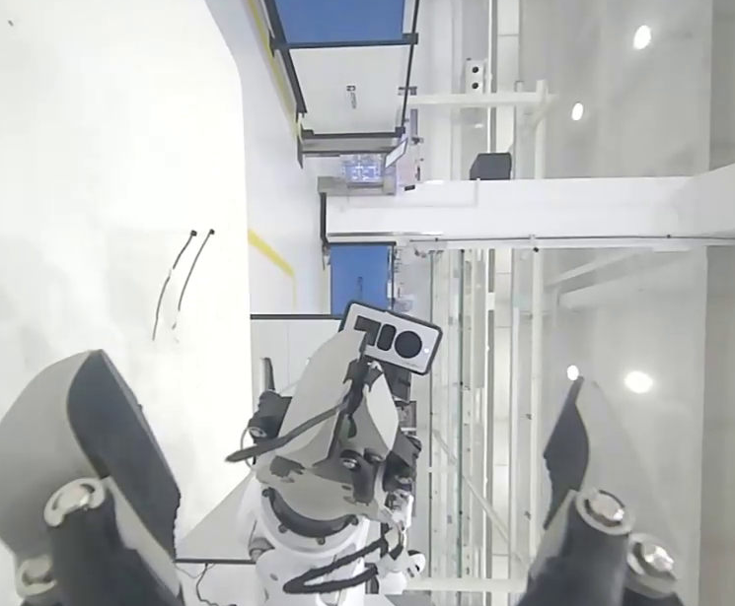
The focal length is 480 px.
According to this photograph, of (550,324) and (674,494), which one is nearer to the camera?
(674,494)

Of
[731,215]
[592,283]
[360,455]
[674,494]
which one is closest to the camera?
[360,455]

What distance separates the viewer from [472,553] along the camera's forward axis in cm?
481.1

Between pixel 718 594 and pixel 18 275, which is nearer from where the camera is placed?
pixel 18 275

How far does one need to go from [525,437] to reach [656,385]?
164.4 cm

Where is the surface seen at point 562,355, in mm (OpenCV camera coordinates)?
(1743, 474, 4226)

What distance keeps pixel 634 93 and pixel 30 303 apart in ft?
13.090

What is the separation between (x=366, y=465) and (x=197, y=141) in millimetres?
438

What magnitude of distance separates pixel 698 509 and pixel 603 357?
123.9cm

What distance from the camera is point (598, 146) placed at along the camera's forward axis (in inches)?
147.55

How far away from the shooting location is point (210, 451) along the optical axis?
55.8cm

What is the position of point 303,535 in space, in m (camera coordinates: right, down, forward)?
(-0.041, 0.149, 0.281)

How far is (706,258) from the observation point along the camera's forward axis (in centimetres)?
287.1

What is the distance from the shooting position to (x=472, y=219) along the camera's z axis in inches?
120.91

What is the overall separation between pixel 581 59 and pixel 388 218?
2.212m

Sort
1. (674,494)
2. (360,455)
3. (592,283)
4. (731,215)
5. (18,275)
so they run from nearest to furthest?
(360,455) → (18,275) → (731,215) → (674,494) → (592,283)

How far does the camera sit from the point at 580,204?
2838 mm

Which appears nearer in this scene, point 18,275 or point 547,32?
point 18,275

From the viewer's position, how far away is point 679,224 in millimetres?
2644

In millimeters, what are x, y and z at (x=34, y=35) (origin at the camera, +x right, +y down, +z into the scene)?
(-193, -156, 261)

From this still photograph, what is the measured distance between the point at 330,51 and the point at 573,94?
7.932 ft

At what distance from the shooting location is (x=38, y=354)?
25.9cm

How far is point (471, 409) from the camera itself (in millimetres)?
4822
